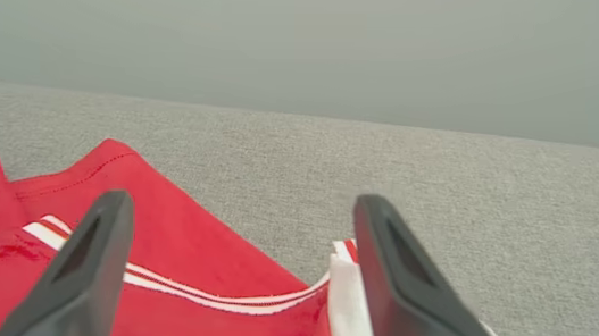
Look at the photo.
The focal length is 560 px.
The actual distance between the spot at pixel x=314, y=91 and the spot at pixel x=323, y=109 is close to 0.026 m.
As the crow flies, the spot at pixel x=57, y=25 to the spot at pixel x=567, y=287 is 0.586 m.
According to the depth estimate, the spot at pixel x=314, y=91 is 0.656 m from the camera.
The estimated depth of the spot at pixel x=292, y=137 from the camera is 0.401 m.
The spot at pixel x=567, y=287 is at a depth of 0.301 m.
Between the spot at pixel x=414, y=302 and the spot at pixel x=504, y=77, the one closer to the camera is the spot at pixel x=414, y=302.
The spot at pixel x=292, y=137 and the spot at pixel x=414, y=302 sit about 0.320 m from each other.
